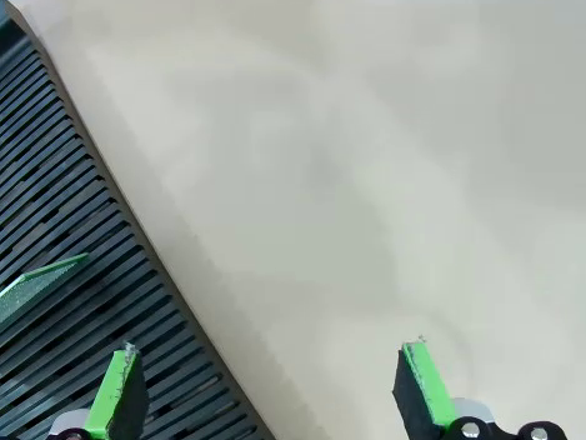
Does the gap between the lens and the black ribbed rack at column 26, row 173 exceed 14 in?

no

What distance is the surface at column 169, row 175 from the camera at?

It's roughly 0.260 m from the lens.

